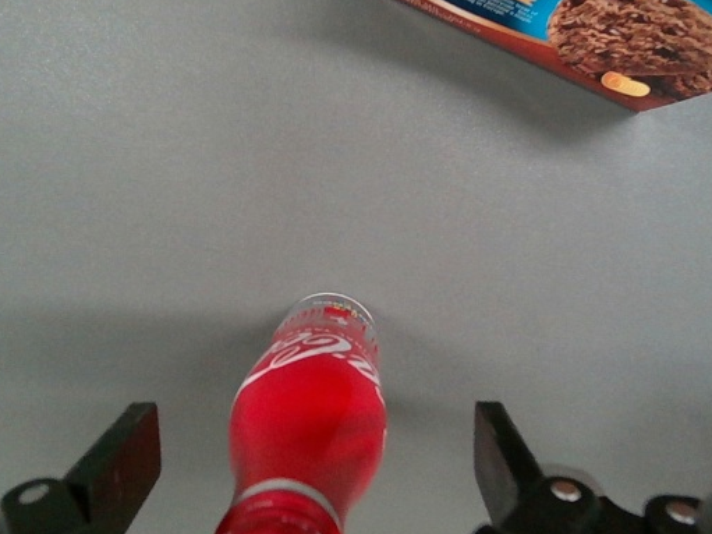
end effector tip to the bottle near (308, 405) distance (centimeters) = 0.4
